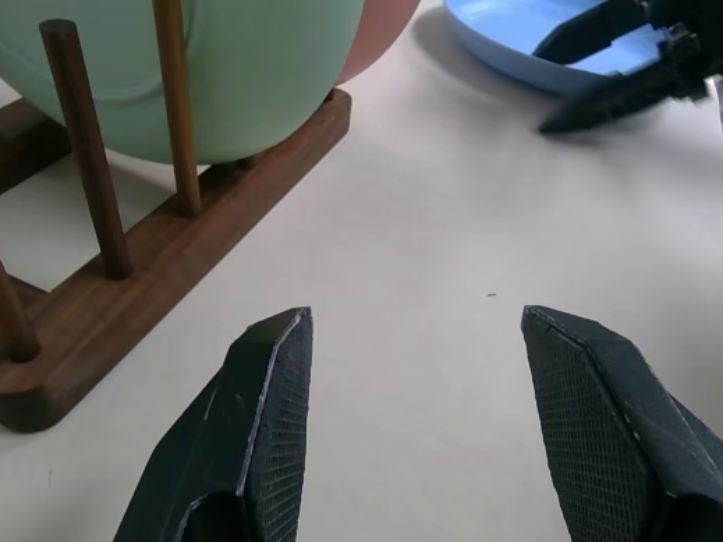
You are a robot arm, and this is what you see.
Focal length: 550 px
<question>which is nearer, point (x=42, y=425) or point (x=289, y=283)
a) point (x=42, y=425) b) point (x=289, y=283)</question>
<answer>a)</answer>
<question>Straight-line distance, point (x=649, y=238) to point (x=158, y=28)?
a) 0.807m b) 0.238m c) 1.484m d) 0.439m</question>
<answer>b)</answer>
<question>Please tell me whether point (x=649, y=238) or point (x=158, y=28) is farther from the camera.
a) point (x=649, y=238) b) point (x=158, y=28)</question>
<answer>a)</answer>
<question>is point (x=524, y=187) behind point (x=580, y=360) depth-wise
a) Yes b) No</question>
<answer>a)</answer>
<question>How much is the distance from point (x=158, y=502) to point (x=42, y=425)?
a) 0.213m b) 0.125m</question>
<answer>b)</answer>
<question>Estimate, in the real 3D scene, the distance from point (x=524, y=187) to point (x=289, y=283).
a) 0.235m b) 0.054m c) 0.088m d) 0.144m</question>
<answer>d)</answer>
